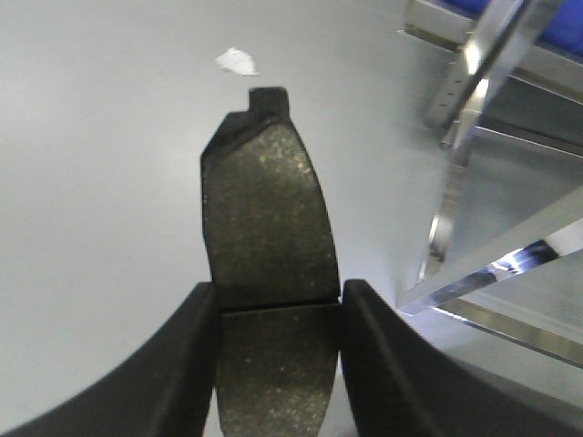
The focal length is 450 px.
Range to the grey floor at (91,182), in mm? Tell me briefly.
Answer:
Along the camera's viewing axis, the grey floor at (91,182) is 1171mm out.
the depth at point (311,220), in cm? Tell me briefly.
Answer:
The z-distance from the camera to point (311,220) is 12.7cm.
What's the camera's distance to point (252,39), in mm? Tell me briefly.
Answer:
Seen from the camera, point (252,39) lies at a depth of 1346mm.
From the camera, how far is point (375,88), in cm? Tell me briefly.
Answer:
Relative to the camera, point (375,88) sits at a depth of 128.9cm.
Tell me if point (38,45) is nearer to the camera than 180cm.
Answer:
Yes
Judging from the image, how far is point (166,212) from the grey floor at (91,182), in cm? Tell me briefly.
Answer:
The direct distance between point (166,212) and the grey floor at (91,182) works out to 21.3cm.
